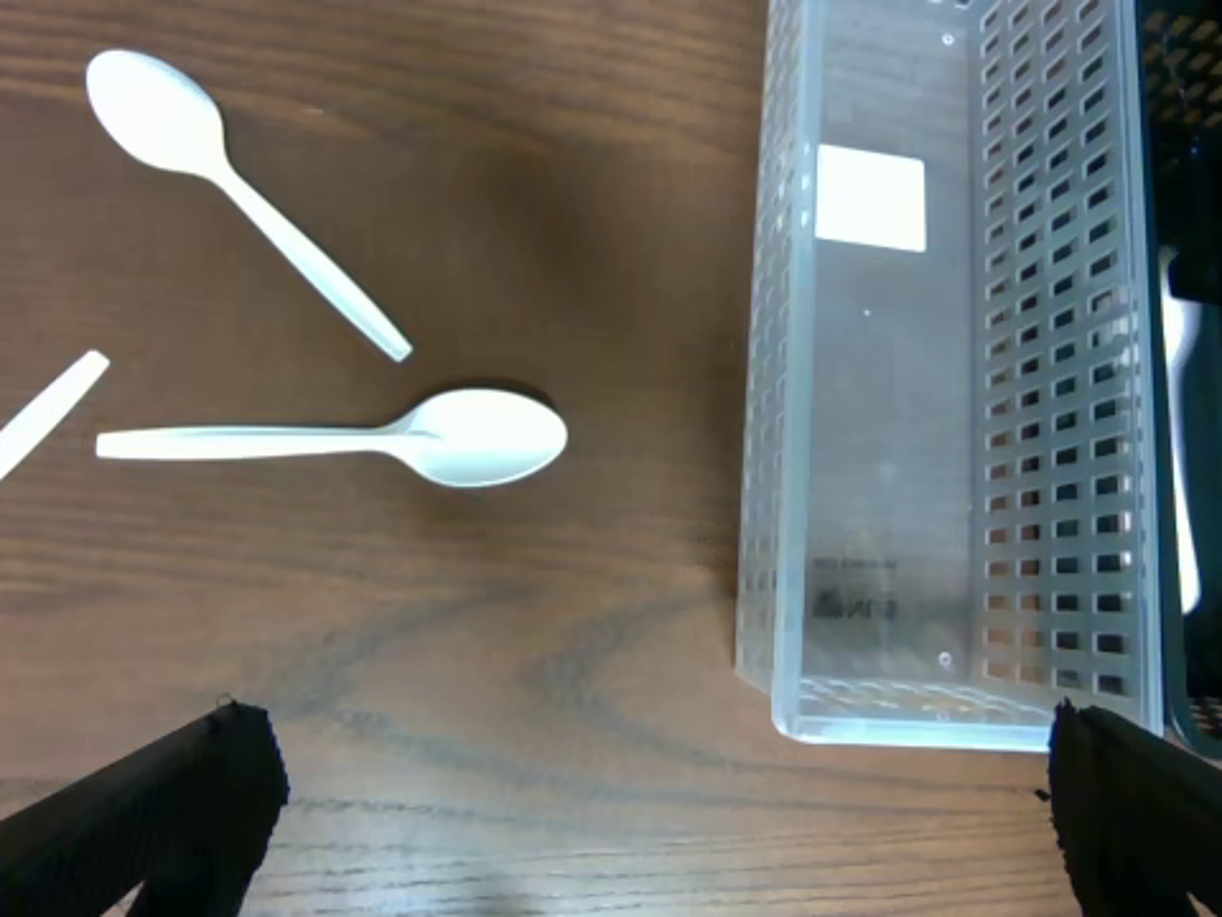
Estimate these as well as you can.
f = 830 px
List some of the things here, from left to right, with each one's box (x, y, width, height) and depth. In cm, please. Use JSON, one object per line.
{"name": "white plastic spoon", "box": [87, 48, 325, 314], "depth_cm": 31.6}
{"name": "white plastic spoon", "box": [97, 390, 471, 99], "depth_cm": 31.4}
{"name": "white plastic basket", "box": [738, 0, 423, 749], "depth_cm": 35.2}

